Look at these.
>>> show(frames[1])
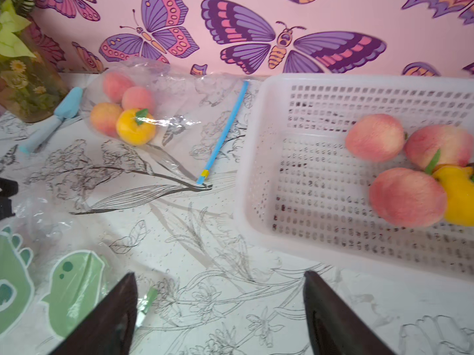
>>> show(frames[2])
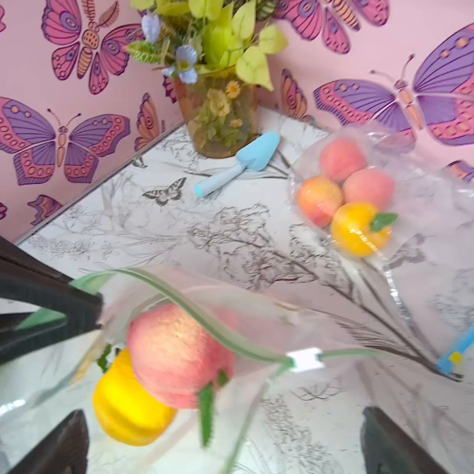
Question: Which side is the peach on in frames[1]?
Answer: Right.

